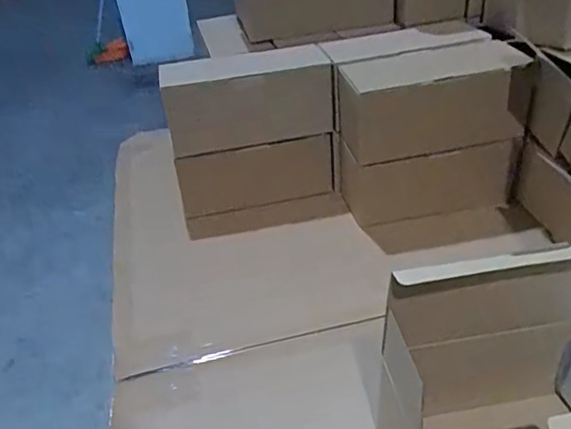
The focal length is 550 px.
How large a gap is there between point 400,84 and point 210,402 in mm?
396

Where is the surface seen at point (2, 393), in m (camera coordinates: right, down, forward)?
(-0.785, 0.495, 1.511)

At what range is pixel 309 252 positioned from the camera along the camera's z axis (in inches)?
29.78

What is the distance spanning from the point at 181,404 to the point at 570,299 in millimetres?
350

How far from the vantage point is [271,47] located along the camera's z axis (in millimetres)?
756

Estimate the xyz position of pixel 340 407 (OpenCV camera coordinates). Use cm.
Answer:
(5.1, 18.1, 51.1)

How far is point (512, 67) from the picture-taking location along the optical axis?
2.084 feet

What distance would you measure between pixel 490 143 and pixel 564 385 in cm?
32.7

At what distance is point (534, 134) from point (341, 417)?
0.438 meters

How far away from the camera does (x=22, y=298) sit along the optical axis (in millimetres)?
1951

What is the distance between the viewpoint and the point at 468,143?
0.686 meters

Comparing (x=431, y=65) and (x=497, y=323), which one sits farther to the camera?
(x=431, y=65)

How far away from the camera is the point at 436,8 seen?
773mm

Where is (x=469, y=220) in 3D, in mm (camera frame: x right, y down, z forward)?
(247, 8, 734)

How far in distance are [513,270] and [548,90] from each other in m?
0.382

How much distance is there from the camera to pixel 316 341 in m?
0.575

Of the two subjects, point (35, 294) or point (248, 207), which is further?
point (35, 294)

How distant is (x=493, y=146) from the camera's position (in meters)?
0.694

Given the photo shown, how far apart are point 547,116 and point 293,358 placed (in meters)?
0.432

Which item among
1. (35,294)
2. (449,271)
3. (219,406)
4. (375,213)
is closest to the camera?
(449,271)

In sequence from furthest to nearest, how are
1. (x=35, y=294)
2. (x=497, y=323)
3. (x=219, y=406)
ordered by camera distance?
(x=35, y=294)
(x=219, y=406)
(x=497, y=323)

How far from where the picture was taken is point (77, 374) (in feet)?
5.152
